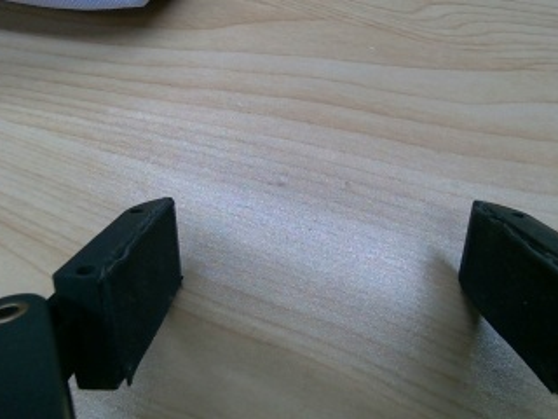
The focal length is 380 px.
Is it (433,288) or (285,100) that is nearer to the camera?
(433,288)

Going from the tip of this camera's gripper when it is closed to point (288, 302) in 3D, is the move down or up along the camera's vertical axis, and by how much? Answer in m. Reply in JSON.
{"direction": "down", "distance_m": 0.018}

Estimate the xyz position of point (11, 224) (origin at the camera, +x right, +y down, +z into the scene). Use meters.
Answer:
(-0.078, 0.004, 0.112)

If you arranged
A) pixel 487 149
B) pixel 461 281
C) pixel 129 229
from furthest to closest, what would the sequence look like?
1. pixel 487 149
2. pixel 461 281
3. pixel 129 229

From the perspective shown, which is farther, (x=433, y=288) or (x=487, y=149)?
(x=487, y=149)

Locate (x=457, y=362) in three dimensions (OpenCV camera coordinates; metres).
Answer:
(0.044, 0.037, 0.091)

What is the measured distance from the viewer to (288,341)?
95 mm

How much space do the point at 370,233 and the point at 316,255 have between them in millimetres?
17

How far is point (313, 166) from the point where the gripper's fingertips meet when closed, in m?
0.021

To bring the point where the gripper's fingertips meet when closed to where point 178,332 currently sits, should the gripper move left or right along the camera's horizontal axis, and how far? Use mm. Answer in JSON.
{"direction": "left", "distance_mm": 37}

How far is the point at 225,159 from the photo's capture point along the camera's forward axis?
4.75 inches

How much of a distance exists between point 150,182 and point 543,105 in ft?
0.442

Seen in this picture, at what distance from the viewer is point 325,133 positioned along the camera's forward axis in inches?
4.90

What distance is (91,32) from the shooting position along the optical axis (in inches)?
5.91

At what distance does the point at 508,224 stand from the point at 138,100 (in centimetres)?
11.9

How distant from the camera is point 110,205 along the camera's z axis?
11.4 centimetres

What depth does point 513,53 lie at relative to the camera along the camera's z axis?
0.141 m

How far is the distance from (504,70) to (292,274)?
11.0 cm

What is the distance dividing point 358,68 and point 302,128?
0.035 m

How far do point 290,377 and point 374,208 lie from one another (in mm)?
52

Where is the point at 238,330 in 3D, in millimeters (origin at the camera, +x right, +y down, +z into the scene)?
(-10, 31, 96)

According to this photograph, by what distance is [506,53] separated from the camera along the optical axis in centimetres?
14.1

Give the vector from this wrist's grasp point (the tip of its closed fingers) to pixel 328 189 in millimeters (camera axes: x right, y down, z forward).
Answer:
(3, -13, 3)

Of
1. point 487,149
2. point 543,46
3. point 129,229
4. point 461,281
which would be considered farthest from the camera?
point 543,46

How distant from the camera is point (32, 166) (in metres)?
0.121

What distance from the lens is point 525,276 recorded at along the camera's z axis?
0.227 feet
